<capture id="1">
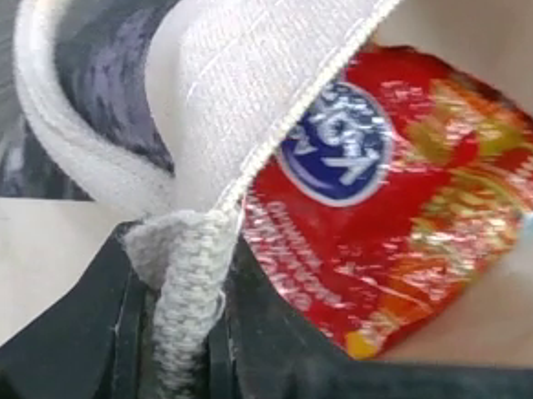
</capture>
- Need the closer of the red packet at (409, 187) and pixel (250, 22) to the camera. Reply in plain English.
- Pixel (250, 22) is closer.
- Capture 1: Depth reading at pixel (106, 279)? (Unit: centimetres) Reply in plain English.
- That's 10.9 centimetres.
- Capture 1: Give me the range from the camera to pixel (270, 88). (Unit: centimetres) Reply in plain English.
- 11.2 centimetres from the camera.
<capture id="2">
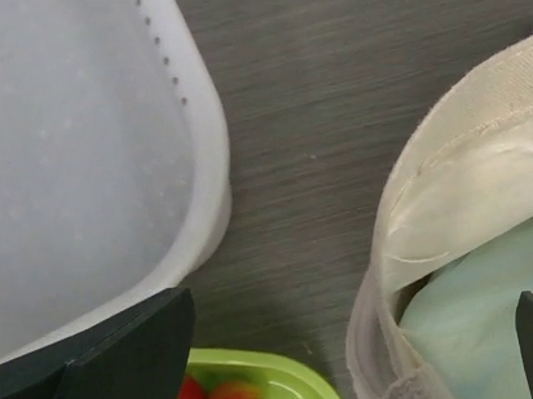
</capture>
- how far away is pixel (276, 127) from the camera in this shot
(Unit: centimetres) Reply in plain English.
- 44.1 centimetres or so.
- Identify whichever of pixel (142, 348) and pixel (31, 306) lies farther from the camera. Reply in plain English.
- I think pixel (31, 306).
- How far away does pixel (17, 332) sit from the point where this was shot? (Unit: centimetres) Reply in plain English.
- Around 45.5 centimetres.
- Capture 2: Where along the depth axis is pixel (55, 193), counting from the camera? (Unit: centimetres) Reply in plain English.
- 46.3 centimetres.
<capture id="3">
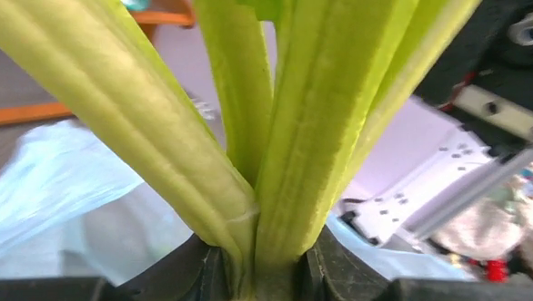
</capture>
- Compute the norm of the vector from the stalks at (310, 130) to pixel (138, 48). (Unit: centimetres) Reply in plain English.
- It's about 3.4 centimetres.
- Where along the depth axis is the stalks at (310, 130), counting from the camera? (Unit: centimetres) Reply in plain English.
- About 7.6 centimetres from the camera.
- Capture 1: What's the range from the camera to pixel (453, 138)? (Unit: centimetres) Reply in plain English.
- Pixel (453, 138) sits about 34.2 centimetres away.
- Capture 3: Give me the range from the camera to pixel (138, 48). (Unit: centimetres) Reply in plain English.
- About 6.7 centimetres.
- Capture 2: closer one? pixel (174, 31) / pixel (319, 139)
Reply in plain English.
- Pixel (174, 31) is in front.
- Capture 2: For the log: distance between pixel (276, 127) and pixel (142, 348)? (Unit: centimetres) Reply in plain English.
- roughly 33.5 centimetres
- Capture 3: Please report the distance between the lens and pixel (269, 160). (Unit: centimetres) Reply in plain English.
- Approximately 8.6 centimetres.
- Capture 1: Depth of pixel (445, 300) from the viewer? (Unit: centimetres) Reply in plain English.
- Somewhere near 33.2 centimetres.
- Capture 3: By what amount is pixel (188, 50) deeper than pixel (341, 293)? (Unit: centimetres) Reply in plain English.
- Close to 73.1 centimetres.
